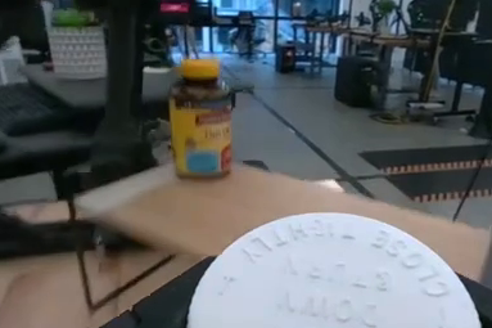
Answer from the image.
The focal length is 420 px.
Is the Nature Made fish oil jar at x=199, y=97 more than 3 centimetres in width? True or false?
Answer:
true
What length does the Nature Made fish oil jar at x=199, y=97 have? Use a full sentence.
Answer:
Based on the photo, the length of the Nature Made fish oil jar at x=199, y=97 is estimated at 13.2 centimetres.
